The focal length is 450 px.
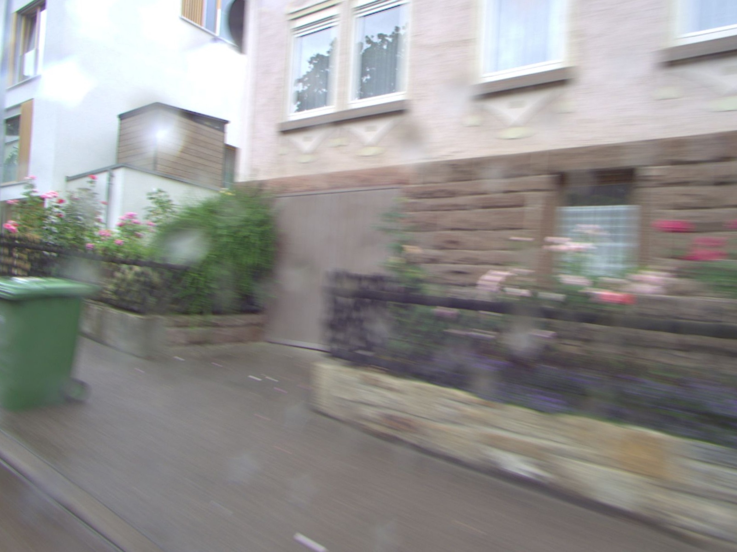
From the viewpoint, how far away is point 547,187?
4.97 metres

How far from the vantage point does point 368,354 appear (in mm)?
4795

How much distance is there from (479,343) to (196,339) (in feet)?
14.2

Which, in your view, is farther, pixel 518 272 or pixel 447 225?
pixel 447 225

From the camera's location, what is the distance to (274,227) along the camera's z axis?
741cm

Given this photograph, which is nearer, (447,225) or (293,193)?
(447,225)

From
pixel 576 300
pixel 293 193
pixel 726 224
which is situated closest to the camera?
pixel 576 300

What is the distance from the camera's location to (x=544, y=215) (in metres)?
5.00

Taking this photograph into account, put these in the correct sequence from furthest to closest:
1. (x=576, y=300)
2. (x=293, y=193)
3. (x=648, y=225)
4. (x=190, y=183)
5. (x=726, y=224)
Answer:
1. (x=190, y=183)
2. (x=293, y=193)
3. (x=648, y=225)
4. (x=726, y=224)
5. (x=576, y=300)

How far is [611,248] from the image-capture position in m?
4.79

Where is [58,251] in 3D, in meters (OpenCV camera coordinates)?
(-4.71, -0.35, 7.28)

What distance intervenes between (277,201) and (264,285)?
4.33ft

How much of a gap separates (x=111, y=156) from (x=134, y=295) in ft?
31.2

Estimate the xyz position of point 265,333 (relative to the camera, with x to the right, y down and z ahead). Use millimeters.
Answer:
(-1646, 895, 7390)

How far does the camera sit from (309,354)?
261 inches

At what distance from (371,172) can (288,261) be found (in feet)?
6.23

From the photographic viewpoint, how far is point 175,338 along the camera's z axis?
6.25 metres

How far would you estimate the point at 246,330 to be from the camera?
718cm

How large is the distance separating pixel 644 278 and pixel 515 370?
1.28 m

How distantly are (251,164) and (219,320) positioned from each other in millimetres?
2698

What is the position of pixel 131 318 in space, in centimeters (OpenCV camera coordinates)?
(-304, 53, 607)

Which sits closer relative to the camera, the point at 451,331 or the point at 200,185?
the point at 451,331

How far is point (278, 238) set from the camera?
23.9 ft
